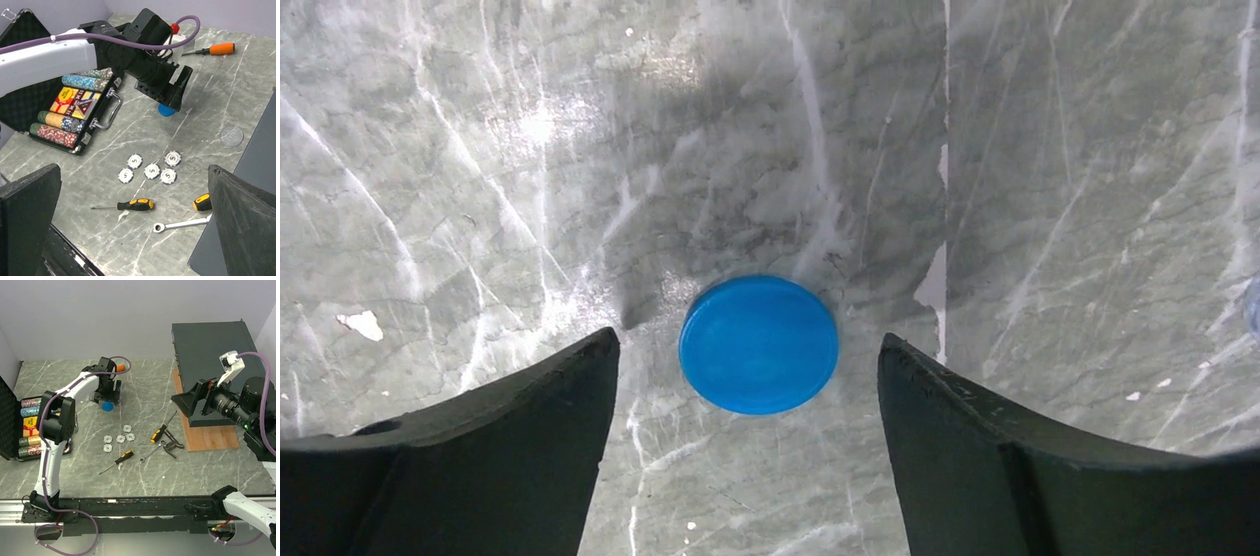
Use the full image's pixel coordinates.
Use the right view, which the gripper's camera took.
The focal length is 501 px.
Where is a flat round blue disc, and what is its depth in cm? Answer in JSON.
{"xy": [758, 345], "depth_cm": 15.7}
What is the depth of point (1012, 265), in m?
0.151
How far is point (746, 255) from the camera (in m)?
0.147
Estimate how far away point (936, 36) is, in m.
0.121
